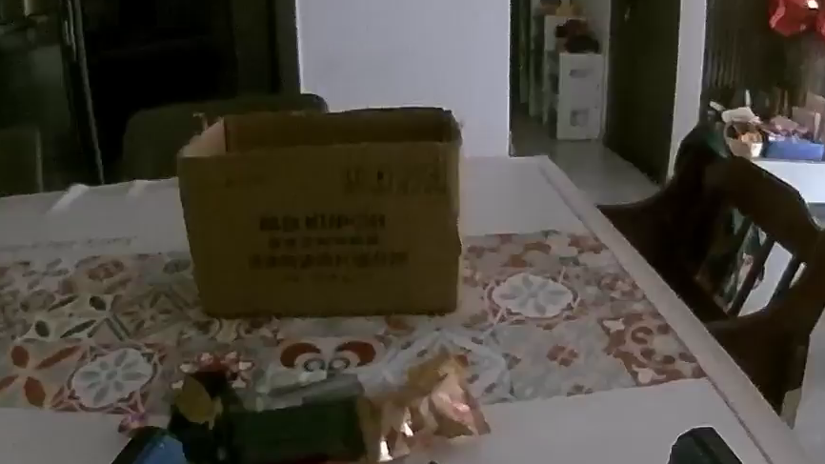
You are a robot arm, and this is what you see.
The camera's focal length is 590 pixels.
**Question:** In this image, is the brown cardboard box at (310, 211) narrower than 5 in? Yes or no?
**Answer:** no

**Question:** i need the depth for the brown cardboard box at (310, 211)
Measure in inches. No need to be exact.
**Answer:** 18 in

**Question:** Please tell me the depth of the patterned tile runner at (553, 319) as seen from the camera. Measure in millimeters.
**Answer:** 494 mm

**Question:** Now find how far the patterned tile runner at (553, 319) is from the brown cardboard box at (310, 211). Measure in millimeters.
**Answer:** 222 mm

